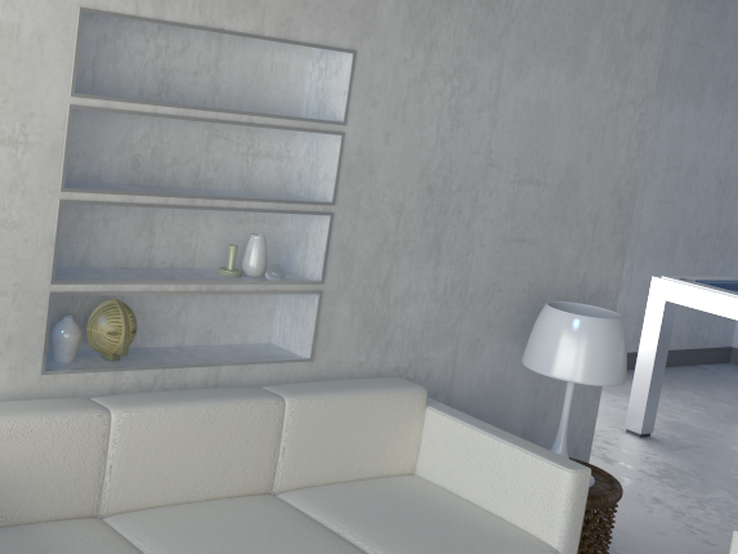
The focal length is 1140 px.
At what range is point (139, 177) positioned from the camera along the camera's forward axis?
3.34 meters

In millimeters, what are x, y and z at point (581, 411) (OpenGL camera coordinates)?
(832, -529, -4607)

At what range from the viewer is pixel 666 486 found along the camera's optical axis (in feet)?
17.2

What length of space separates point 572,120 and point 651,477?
76.2 inches

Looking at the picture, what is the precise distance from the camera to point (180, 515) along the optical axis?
3039 mm

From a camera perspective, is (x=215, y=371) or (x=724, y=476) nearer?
(x=215, y=371)

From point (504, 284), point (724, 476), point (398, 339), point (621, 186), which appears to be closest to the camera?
point (398, 339)

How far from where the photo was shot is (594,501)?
382 centimetres

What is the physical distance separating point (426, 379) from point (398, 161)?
0.79 metres

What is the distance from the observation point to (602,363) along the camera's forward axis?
3.80 m

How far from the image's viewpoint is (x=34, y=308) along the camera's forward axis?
2984 mm

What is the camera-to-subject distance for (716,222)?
7839 mm

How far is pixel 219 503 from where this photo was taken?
3.18 m

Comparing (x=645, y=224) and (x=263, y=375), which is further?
(x=645, y=224)

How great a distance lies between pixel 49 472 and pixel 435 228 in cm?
160

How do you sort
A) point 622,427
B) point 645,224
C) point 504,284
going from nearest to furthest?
point 504,284 < point 622,427 < point 645,224

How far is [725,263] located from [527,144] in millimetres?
4370

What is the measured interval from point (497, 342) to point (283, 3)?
5.08 ft

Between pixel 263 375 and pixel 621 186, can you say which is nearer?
pixel 263 375

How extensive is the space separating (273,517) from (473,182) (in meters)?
1.41

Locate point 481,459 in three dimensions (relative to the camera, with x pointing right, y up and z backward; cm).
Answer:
(34, -55, -352)

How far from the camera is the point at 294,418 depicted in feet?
11.0

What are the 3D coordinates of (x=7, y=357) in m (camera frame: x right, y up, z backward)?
(-0.96, -0.21, -2.96)
